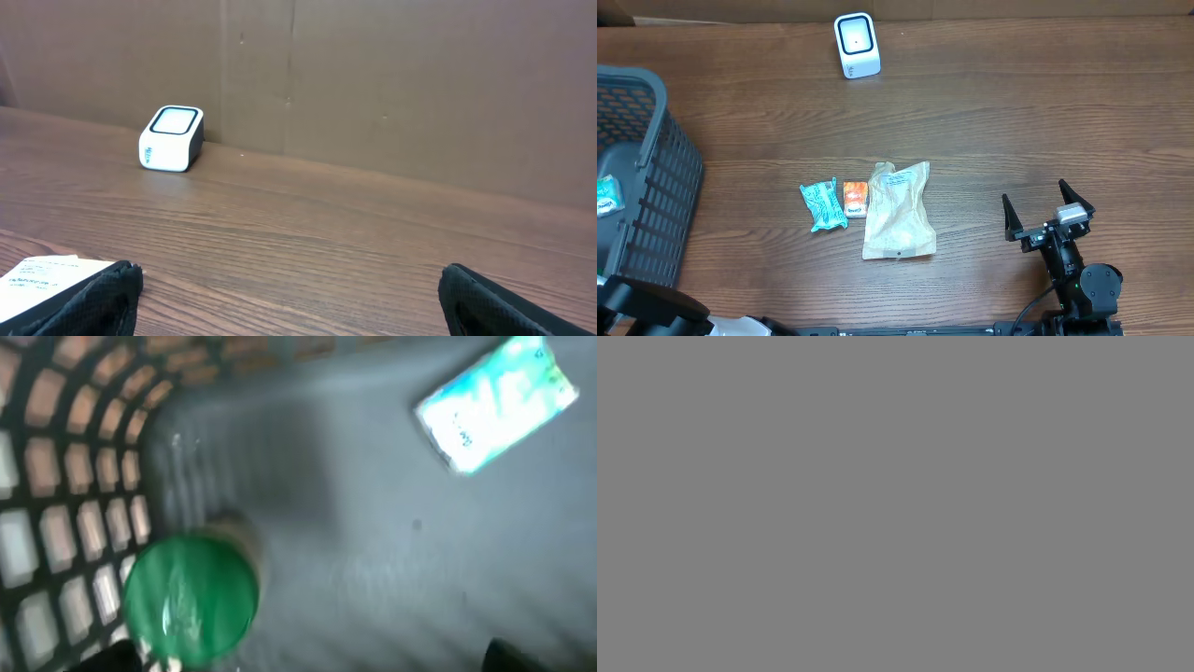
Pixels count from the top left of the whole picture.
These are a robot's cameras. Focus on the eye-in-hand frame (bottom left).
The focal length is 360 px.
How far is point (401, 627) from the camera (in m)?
0.259
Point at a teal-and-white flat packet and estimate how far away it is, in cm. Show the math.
Position in the image: (497, 403)
Edges: (470, 366), (522, 439)
Size in the image = sqrt((522 - 470)^2 + (439 - 366)^2) = 90 px
Actual size: about 5.3 cm
Depth = focal length * actual size / size in the image = 360 * 5.3 / 90 = 21.2 cm
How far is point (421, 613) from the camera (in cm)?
25.6
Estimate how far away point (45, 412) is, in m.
0.158
